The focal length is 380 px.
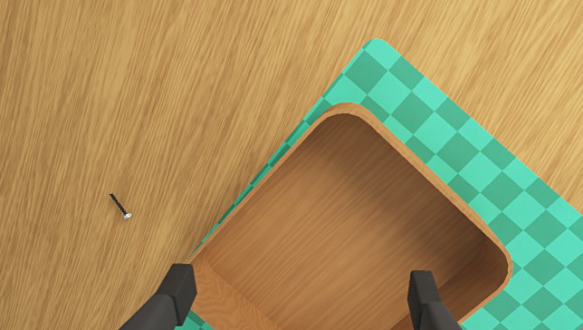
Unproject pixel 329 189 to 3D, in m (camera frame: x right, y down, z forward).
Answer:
(0.030, 0.020, 0.299)

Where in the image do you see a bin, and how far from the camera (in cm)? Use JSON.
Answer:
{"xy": [342, 254], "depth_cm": 31.1}

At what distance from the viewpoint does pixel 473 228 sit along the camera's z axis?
28.6cm

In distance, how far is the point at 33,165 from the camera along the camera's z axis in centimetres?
34.6

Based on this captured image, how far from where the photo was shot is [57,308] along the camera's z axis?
379 mm

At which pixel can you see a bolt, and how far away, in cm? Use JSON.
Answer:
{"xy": [120, 207], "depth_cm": 33.5}

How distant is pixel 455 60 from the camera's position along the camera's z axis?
26.2cm

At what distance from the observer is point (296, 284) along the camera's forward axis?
0.325 m

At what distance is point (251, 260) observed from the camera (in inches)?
12.87

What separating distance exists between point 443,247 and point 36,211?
350 mm

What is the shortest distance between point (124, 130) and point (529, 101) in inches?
12.35

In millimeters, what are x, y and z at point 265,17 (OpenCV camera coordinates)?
(-18, -108, 280)

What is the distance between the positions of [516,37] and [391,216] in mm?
157

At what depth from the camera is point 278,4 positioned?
0.906 feet

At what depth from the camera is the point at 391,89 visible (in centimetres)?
27.5
